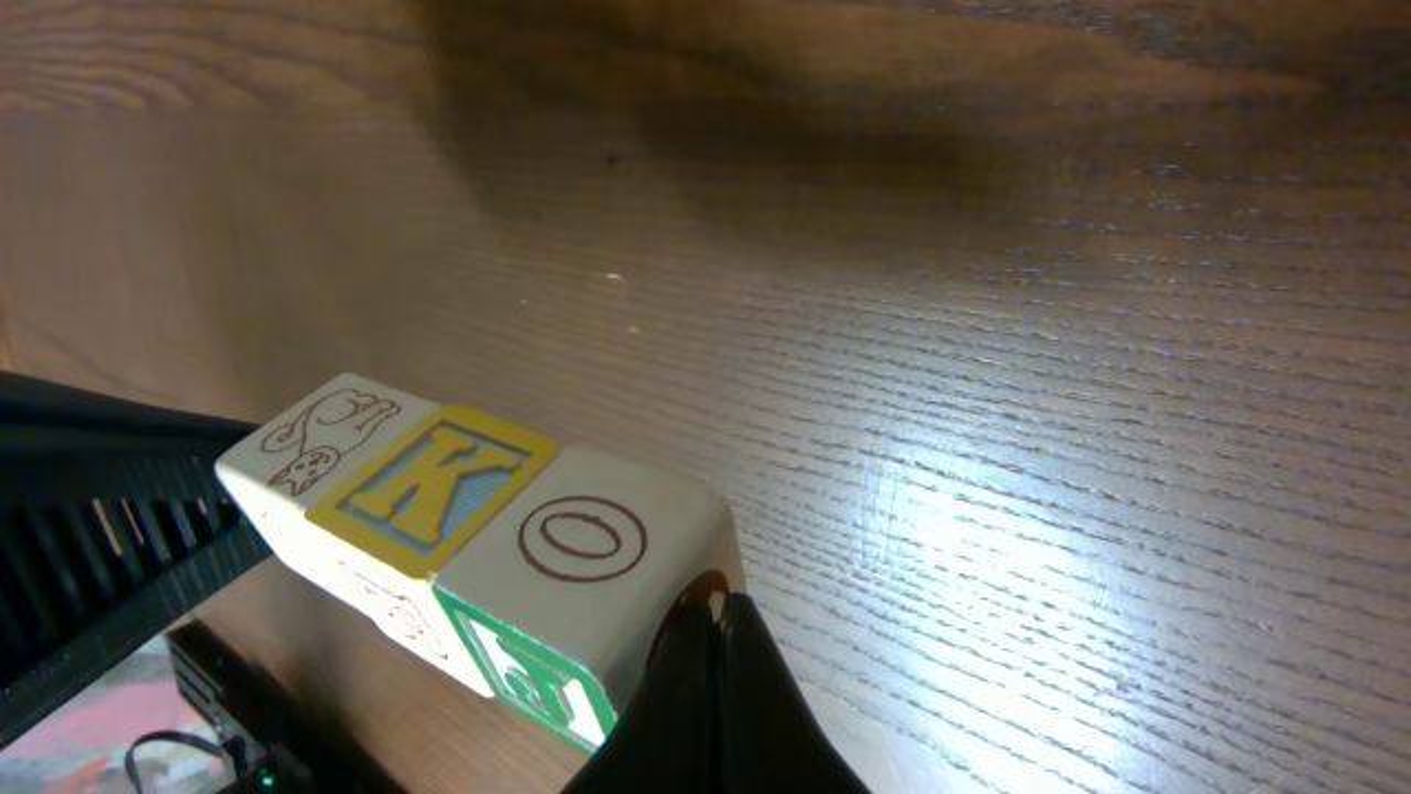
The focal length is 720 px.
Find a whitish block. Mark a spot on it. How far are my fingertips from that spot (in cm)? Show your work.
Where the fingertips would meet: at (697, 657), depth ≈ 9.5 cm
Whitish block: at (561, 585), depth ≈ 9.3 cm
Forward = object depth - fingertip depth = 9.3 - 9.5 = -0.2 cm
Right of the fingertips ≈ -1.8 cm
Down from the fingertips ≈ -1.0 cm
Straight-line distance = √(forward² + right² + down²) = √((-0.2)² + (-1.8)² + (-1.0)²) = 2.1 cm
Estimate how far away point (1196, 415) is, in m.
0.142
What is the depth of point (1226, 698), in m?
0.151
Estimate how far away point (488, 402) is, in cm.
27.4
